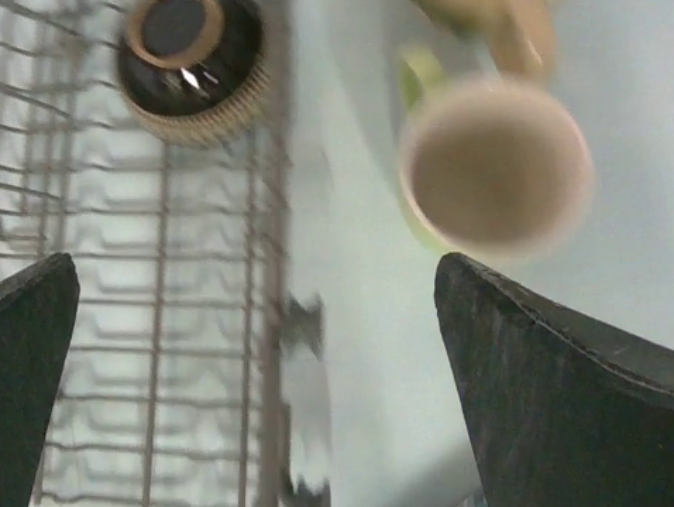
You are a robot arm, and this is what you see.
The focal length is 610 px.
With 12 o'clock as straight ahead, which is closer to the direction of the light-green mug for a viewer in front of the camera looking back at it: 3 o'clock or 9 o'clock?
A. 9 o'clock B. 3 o'clock
-> A
Hit the light-green mug from its left side, as seen in the image: would it move toward the picture's middle?
A. no B. yes
-> A
